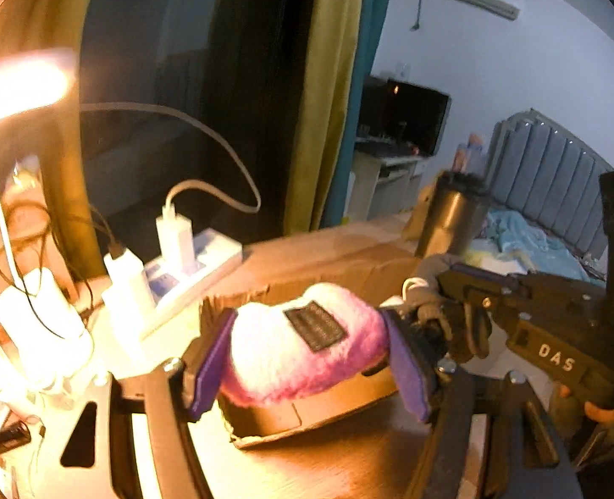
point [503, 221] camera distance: 52.1 inches
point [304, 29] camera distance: 24.2 inches
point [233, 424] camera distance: 6.9 inches
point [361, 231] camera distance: 18.7 inches
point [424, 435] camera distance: 7.2 inches
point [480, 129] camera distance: 57.7 inches
